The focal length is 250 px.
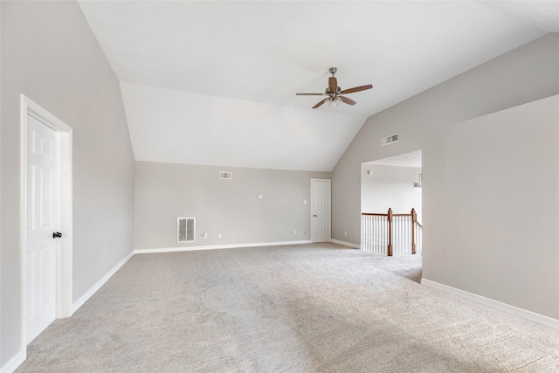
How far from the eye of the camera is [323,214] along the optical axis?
28.8 feet

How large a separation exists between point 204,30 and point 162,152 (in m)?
4.23

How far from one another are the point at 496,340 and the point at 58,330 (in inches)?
176

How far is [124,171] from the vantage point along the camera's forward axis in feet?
18.4

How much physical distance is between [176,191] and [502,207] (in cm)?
702

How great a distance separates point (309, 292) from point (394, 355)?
171 centimetres

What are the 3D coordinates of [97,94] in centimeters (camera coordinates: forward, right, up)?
(376, -271, 136)

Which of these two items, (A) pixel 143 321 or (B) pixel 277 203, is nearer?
(A) pixel 143 321

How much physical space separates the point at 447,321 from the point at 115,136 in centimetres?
595

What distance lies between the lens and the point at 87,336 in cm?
253

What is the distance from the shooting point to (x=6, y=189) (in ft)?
6.27

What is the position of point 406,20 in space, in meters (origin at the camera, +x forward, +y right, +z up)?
(3.14, 1.58, 2.06)

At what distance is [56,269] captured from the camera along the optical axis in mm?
2875

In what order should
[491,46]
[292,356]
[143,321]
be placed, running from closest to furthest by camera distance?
[292,356] → [143,321] → [491,46]

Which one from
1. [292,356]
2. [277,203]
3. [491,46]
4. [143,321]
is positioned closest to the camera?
[292,356]

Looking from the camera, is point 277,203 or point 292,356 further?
point 277,203

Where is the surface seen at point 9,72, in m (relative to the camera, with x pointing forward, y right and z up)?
(1.93, -2.06, 0.86)

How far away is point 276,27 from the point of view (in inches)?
129

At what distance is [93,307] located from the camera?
325 centimetres

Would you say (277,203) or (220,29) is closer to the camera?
(220,29)

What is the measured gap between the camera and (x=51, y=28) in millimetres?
2506

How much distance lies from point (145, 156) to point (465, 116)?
7346 millimetres

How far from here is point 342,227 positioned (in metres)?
8.13
